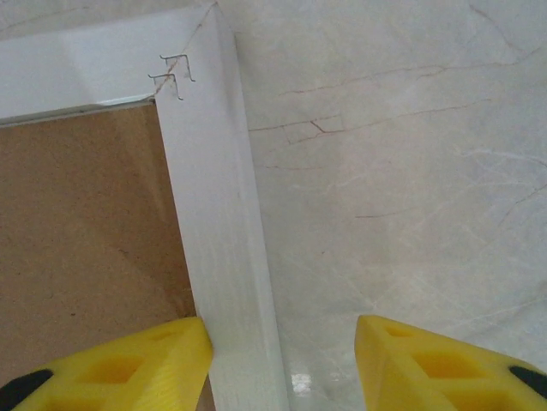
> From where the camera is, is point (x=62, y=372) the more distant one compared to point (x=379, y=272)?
no
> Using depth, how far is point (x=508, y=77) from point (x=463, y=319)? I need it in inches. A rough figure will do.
3 inches
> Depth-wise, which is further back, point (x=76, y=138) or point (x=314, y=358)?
point (x=314, y=358)
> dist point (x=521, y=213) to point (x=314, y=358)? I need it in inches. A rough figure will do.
3 inches
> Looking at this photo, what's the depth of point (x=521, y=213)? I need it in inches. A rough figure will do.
4 inches
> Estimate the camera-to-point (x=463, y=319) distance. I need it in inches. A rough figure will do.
4 inches
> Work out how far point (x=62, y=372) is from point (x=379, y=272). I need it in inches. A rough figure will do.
4 inches
